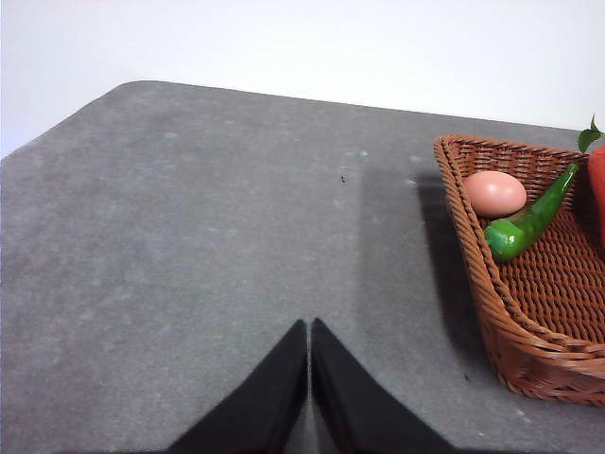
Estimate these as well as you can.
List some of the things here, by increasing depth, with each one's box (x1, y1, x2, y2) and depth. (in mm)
1. brown wicker basket: [434, 135, 605, 406], 308 mm
2. pink egg: [464, 171, 527, 218], 390 mm

